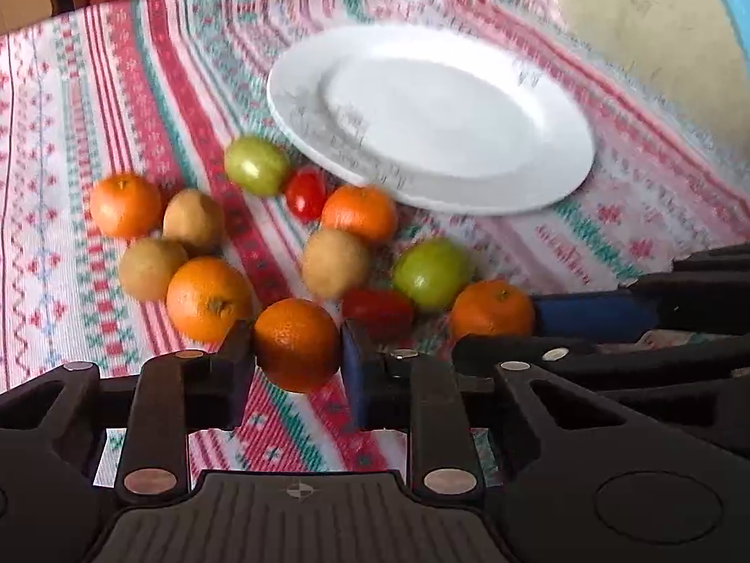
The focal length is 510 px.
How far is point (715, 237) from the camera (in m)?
0.24
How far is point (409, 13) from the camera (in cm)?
41.7
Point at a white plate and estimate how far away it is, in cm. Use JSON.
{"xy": [439, 117], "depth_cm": 30.7}
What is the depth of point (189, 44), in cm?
35.7
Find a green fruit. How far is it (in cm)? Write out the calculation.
Pixel: (431, 272)
Opposite edges: (411, 298), (454, 244)
Size in the image = √((454 - 411)² + (298 - 244)²) = 69 px
True size ≈ 2.8 cm
Distance from the camera = focal length × true size / size in the image = 510 × 2.8 / 69 = 20.7 cm
